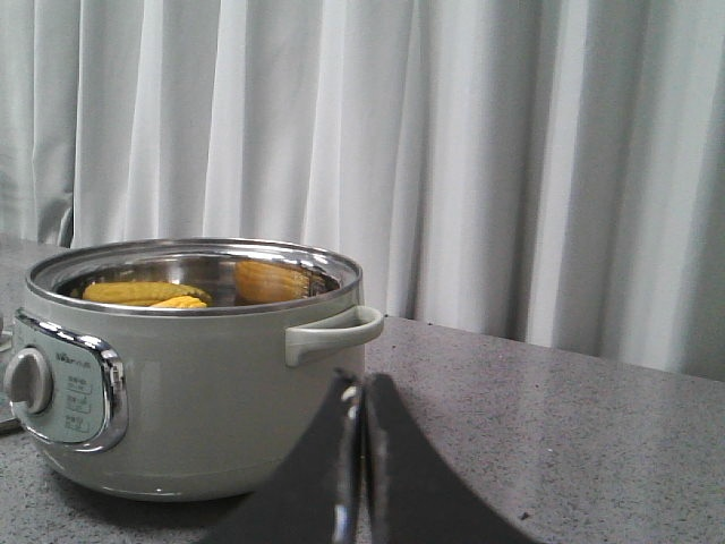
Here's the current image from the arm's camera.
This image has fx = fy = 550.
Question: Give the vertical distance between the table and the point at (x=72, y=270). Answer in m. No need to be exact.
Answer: 0.12m.

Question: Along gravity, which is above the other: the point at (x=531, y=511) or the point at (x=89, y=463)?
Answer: The point at (x=89, y=463).

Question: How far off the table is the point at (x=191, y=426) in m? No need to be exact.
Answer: 0.07m.

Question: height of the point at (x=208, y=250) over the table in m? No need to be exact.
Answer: 0.12m.

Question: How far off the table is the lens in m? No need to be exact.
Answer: 0.23m.

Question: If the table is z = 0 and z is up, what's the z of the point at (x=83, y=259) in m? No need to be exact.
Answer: 0.13m.

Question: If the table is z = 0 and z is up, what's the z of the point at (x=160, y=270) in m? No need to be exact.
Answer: 0.11m.

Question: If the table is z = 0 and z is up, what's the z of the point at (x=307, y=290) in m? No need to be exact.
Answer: 0.10m.

